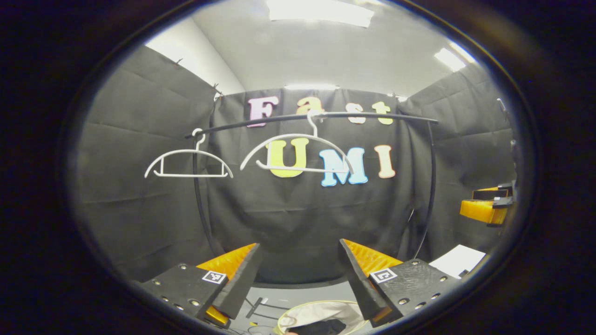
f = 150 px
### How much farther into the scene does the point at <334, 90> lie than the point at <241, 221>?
Roughly 17.5 centimeters farther from the camera.

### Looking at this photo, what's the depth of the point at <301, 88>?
The camera is 119.6 centimeters from the point at <301, 88>.

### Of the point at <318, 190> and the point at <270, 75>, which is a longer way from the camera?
The point at <270, 75> is more distant.

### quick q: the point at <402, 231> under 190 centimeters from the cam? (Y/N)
Y

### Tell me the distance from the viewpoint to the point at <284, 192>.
It's roughly 101.5 centimeters from the lens.

